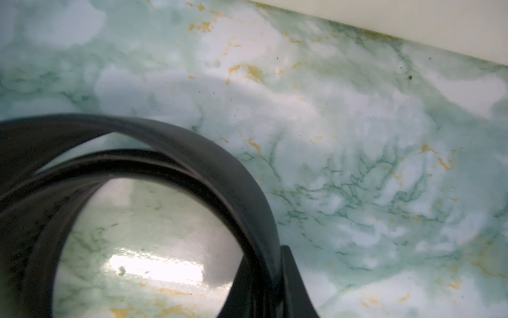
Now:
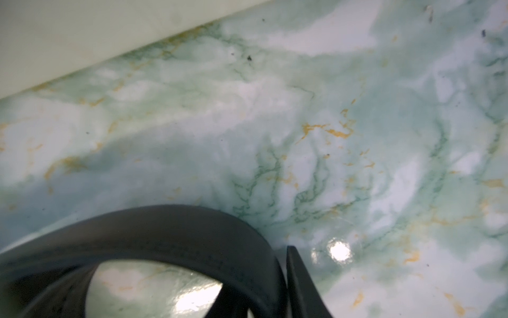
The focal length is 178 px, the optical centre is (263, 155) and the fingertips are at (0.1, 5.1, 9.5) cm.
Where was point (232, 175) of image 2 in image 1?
[362, 151]
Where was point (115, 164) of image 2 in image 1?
[284, 92]
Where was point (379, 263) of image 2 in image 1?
[431, 276]
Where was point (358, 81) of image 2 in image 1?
[470, 136]
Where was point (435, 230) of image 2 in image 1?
[477, 273]
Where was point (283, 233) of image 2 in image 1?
[376, 215]
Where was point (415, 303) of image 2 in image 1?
out of view
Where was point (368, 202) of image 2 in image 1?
[442, 225]
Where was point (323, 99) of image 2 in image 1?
[443, 134]
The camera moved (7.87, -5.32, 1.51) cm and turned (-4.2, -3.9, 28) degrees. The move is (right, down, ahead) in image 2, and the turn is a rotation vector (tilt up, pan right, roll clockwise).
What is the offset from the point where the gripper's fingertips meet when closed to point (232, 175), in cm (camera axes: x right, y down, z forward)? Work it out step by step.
Same point in image 1: (362, 151)
Lens distortion: small
With the camera's turn undone = (362, 151) rotated by (4.2, 3.9, -28) degrees = (362, 86)
Shift in x = 362 - 232 = 130 px
Pixels from centre = 362 - 263 = 99 px
Depth = (focal length * move right - pixels from centre * move ahead) / shift = (178 * 7.87 - 99 * 1.51) / 130 = (1400.86 - 149.49) / 130 = 1251.37 / 130 = 9.6 cm
Right of the camera = (x - centre x) * depth / focal length = (232 - 263) * 9.6 / 178 = -1.7 cm
Down from the camera = (y - centre y) * depth / focal length = (175 - 155) * 9.6 / 178 = 1.1 cm
Offset = (right, down, depth) - fingertips = (-1.7, 1.1, 9.6) - (0.1, 5.1, 9.5) = (-1.8, -4.0, 0.1) cm
Is that point where the fingertips would close? no
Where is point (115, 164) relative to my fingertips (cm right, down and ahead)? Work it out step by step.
Same point in image 1: (284, 92)
Lens distortion: small
With the camera's turn undone = (284, 92) rotated by (4.2, 3.9, -28) degrees = (260, 72)
Shift in x = 260 - 115 = 145 px
Pixels from centre = 260 - 263 = -3 px
Depth = (focal length * move right - pixels from centre * move ahead) / shift = (178 * 7.87 - (-3) * 1.51) / 145 = (1400.86 - (-4.53)) / 145 = 1405.39 / 145 = 9.7 cm
Right of the camera = (x - centre x) * depth / focal length = (115 - 263) * 9.7 / 178 = -8.1 cm
Down from the camera = (y - centre y) * depth / focal length = (164 - 155) * 9.7 / 178 = 0.5 cm
Offset = (right, down, depth) - fingertips = (-8.1, 0.5, 9.7) - (0.1, 5.1, 9.5) = (-8.2, -4.6, 0.2) cm
Is that point where the fingertips would close? no
